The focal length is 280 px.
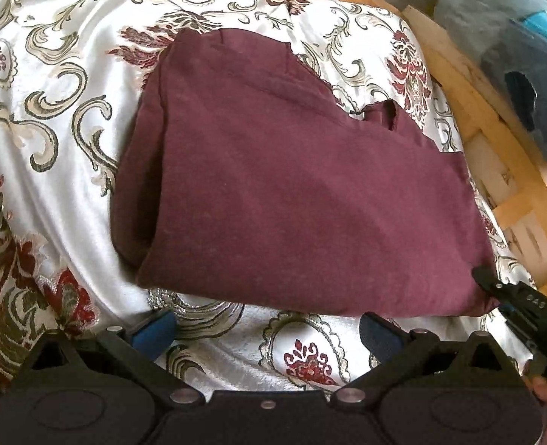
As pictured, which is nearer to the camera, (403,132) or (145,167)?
(145,167)

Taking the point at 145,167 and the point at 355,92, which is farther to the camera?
the point at 355,92

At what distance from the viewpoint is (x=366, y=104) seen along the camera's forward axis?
0.348 m

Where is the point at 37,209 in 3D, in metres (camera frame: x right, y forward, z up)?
(-0.124, 0.111, 0.010)

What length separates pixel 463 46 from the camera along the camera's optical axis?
0.404 m

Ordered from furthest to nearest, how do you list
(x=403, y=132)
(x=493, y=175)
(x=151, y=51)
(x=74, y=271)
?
(x=493, y=175) → (x=403, y=132) → (x=151, y=51) → (x=74, y=271)

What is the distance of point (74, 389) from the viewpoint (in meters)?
0.049

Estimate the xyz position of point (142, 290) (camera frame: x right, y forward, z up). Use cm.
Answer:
(-6.5, 12.8, -3.3)

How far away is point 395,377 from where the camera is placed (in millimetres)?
63

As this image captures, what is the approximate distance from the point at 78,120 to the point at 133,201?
79mm

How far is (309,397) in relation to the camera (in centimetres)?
5.7

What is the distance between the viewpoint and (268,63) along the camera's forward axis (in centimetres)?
25.2

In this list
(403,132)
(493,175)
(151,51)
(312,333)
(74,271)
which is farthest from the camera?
(493,175)

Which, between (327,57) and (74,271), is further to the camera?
(327,57)

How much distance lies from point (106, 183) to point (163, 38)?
0.539 feet

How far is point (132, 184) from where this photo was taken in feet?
0.473

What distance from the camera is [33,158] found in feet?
0.398

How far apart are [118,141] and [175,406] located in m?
0.166

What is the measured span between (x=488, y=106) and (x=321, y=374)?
1.847 ft

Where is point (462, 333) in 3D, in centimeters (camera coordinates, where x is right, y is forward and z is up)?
(20.5, 23.9, -11.5)

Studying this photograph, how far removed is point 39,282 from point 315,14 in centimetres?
48.0

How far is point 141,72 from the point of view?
189 mm

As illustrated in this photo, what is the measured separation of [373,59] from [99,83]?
0.369 m
